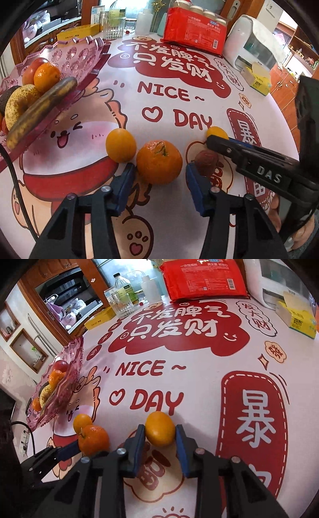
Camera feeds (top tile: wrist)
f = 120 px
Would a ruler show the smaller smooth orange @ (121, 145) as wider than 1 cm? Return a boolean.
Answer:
true
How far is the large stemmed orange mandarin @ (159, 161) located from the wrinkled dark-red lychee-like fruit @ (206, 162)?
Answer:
roughly 5.6 cm
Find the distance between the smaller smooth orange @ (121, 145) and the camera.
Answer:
roughly 11.0 cm
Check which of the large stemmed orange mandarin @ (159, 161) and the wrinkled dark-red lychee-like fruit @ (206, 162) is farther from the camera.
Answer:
the wrinkled dark-red lychee-like fruit
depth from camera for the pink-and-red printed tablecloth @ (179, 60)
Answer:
roughly 29.4 cm
